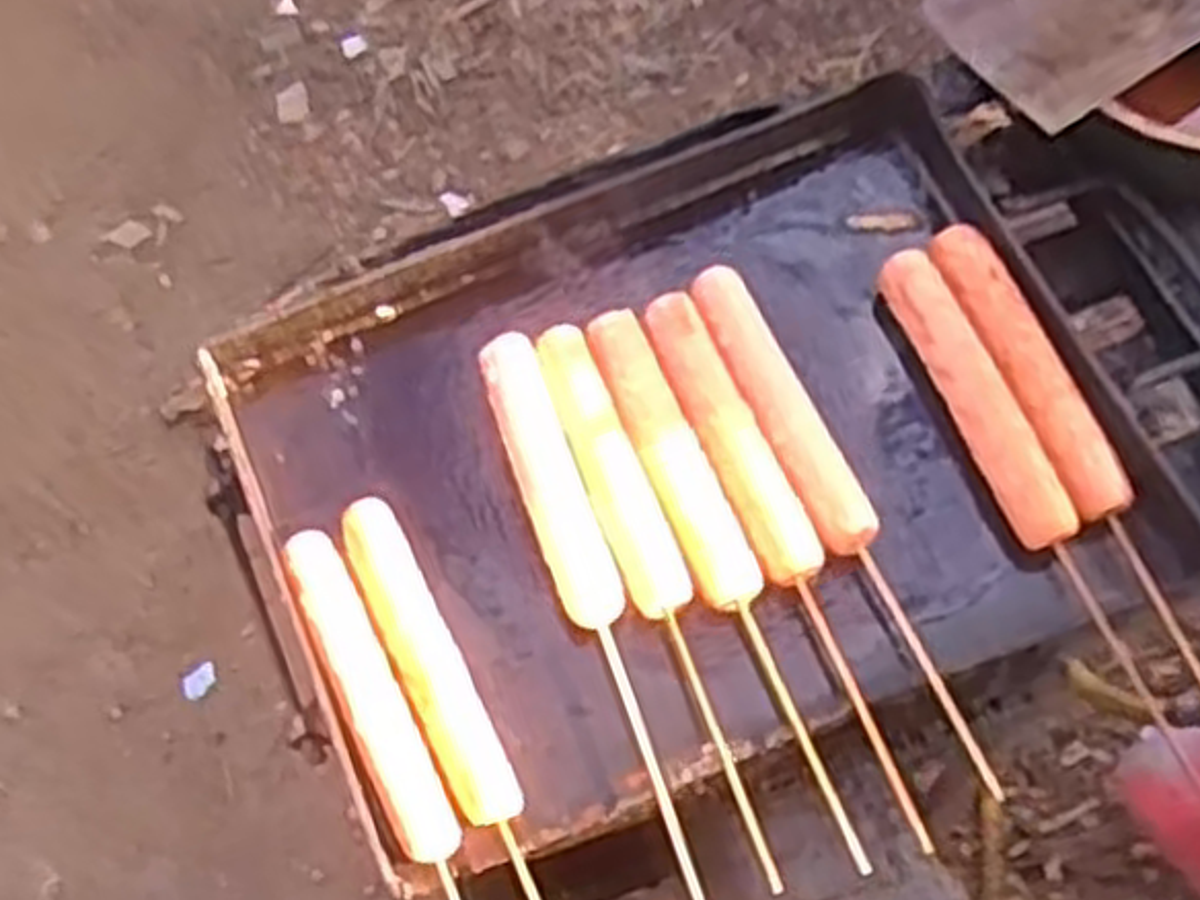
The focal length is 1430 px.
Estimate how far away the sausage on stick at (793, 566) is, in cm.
66.7
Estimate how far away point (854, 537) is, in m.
0.657
